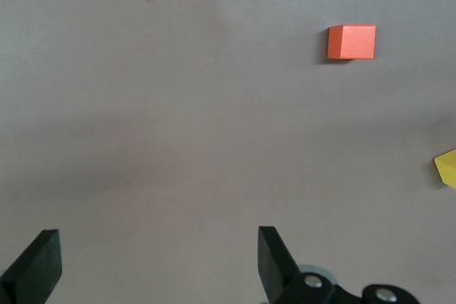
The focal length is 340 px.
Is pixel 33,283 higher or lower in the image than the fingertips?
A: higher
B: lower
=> B
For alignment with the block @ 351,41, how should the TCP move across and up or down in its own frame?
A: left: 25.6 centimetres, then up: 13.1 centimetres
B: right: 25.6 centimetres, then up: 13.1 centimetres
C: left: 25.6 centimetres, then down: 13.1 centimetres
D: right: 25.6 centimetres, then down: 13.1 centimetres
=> B
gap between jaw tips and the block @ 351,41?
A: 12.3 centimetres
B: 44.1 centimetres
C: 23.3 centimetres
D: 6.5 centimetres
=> B
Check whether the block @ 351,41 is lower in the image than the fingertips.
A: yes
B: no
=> B
